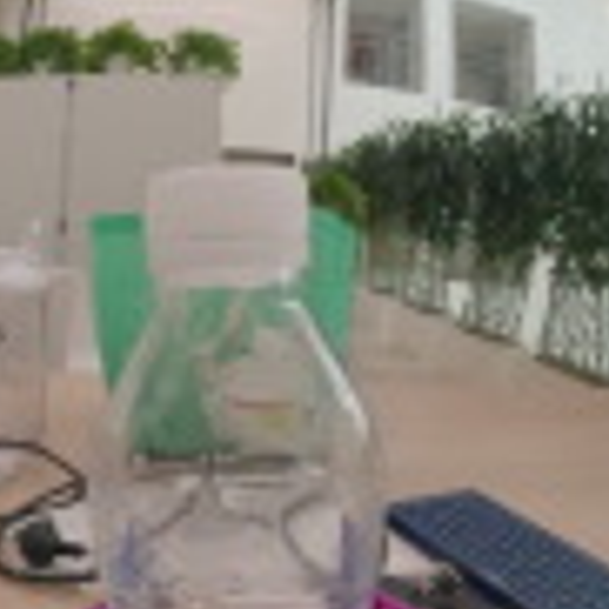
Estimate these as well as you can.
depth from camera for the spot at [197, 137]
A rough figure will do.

2.9 m

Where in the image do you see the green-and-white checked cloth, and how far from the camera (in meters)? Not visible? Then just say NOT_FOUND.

NOT_FOUND

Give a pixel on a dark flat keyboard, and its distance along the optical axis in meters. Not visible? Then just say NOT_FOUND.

[545, 585], 0.4 m

